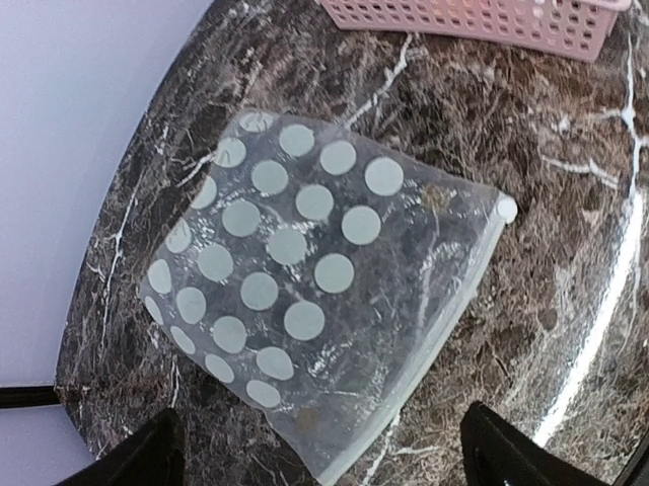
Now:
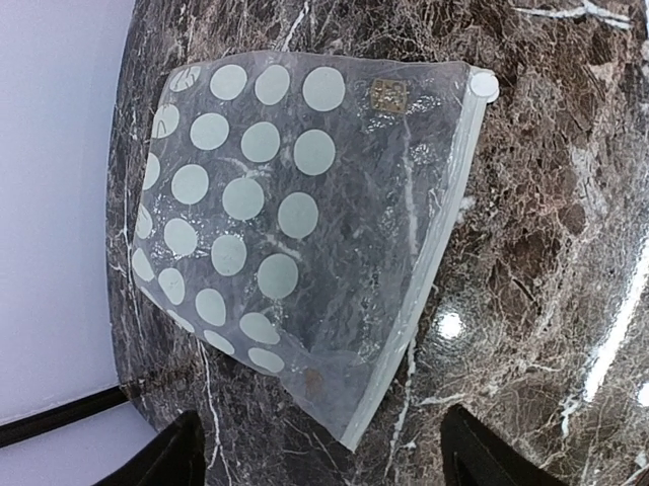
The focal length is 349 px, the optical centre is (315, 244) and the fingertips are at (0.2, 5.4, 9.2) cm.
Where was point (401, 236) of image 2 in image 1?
[412, 310]
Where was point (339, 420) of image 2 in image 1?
[322, 459]
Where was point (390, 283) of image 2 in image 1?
[396, 347]
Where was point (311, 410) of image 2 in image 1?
[296, 447]
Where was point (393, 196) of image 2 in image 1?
[414, 277]
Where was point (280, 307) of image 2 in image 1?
[300, 348]
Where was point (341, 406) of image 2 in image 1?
[328, 447]
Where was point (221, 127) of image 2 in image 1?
[281, 177]
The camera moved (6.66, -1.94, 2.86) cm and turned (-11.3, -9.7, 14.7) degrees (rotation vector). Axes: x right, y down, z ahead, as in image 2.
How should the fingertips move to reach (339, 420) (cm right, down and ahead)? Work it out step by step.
Match in image 1: (322, 459)
Lens distortion: too large to triangulate
Depth by eye: about 22.1 cm
Right of the camera: about 1.6 cm
Down from the camera: about 12.3 cm
From the fingertips = (right, down, depth) - fingertips = (1.6, 12.3, 22.1) - (0.2, 5.4, 9.2) = (1.4, 6.9, 12.9) cm
Between the fingers? no
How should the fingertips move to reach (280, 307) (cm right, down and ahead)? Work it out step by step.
Match in image 1: (300, 348)
Lens distortion: small
Without the rotation = (300, 348) rotated by (11.3, 9.7, -14.7) degrees = (376, 271)
Disparity in x = 376 - 280 = 96 px
Pixels from centre = 376 - 315 = 61 px
Depth = (focal length * move right - pixels from centre * move ahead) / disparity = (349 * 6.66 - 61 * 2.86) / 96 = (2324.34 - 174.46) / 96 = 2149.88 / 96 = 22.4 cm
Right of the camera = (x - centre x) * depth / focal length = (280 - 315) * 22.4 / 349 = -2.2 cm
Down from the camera = (y - centre y) * depth / focal length = (307 - 244) * 22.4 / 349 = 4.0 cm
From the fingertips = (right, down, depth) - fingertips = (-2.2, 4.0, 22.4) - (0.2, 5.4, 9.2) = (-2.4, -1.4, 13.2) cm
Between the fingers? no
